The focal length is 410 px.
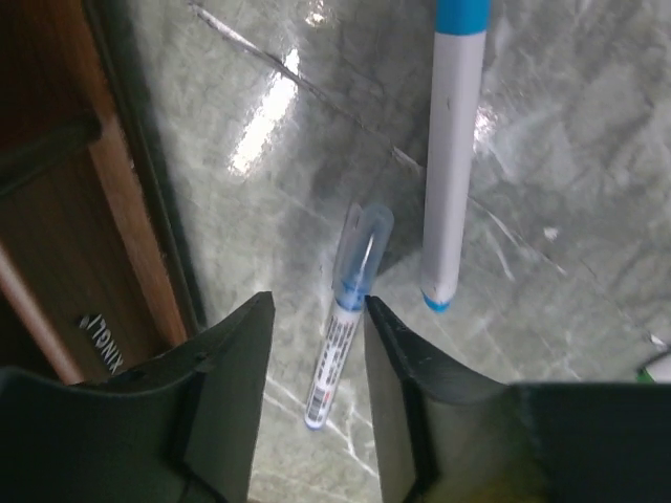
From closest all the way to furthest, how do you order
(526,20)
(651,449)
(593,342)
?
(651,449) → (526,20) → (593,342)

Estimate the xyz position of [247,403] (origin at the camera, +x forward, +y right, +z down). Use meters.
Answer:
(0.110, -0.023, 0.040)

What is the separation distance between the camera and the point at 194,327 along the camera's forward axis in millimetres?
177

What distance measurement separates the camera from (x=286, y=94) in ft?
0.404

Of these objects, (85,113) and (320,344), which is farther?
(320,344)

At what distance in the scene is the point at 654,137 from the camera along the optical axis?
4.56 inches

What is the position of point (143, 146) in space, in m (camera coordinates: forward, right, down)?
(0.131, -0.061, -0.035)

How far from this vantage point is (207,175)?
143mm

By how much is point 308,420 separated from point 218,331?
0.400ft

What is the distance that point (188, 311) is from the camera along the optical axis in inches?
6.71

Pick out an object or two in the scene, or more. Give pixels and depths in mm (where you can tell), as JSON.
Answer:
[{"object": "marble table", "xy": [566, 210], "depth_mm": 132}, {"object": "white marker", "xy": [453, 169], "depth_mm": 120}, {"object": "clear-capped pen", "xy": [343, 315]}, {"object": "brown organiser", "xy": [63, 210], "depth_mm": 114}]

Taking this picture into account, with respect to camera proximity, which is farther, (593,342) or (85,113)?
(593,342)

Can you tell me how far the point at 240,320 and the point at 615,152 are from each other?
0.390 ft

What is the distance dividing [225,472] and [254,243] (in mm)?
86

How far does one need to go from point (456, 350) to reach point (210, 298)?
0.110 meters

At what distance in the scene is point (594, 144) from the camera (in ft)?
0.390

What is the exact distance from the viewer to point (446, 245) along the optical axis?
0.136 m

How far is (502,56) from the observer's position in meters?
0.109
